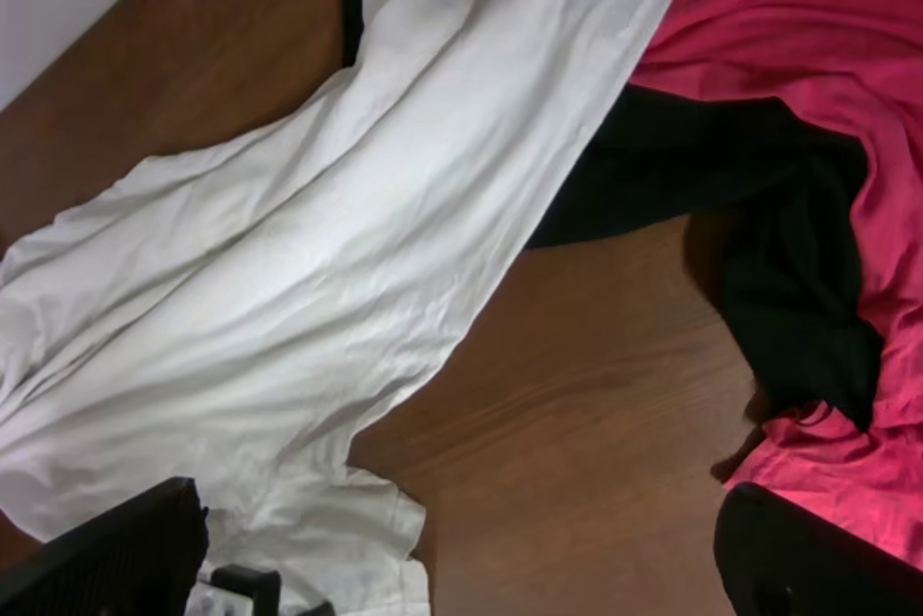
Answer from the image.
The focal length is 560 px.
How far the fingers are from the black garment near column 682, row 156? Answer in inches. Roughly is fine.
about 11 inches
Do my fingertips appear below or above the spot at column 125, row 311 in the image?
below
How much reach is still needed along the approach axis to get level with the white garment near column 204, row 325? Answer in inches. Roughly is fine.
about 12 inches
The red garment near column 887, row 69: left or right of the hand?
right
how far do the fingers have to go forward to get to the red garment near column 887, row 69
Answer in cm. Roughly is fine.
about 23 centimetres
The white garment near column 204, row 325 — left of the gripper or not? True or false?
true
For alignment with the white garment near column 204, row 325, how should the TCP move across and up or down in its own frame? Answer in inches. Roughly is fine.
left 8 inches and down 5 inches
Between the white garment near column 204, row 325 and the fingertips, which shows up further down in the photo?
the fingertips
